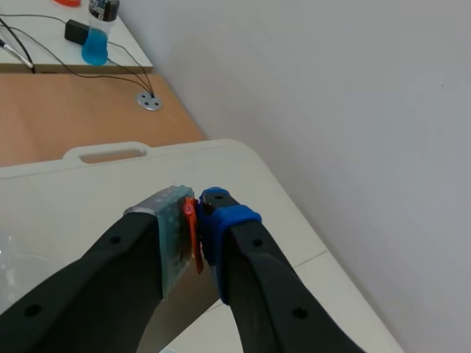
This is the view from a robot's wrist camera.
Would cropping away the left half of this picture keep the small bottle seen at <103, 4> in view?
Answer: no
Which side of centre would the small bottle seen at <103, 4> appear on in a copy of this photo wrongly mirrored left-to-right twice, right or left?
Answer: left
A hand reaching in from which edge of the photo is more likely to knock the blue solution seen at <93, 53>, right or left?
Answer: left
